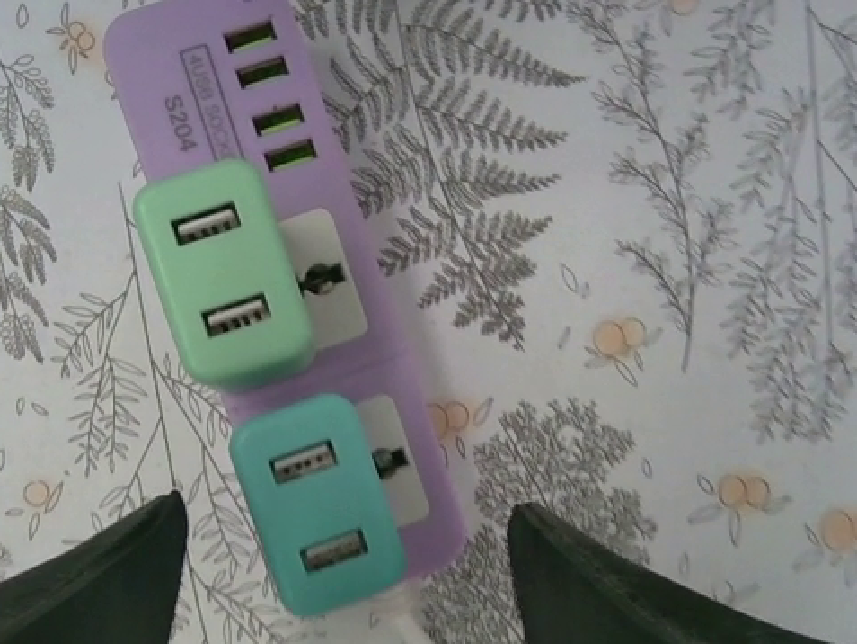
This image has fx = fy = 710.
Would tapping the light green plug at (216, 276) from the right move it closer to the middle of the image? no
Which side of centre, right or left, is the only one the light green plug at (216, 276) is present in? left
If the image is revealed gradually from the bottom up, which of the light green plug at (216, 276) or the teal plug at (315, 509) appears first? the teal plug
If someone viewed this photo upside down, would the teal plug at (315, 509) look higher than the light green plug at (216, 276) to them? yes
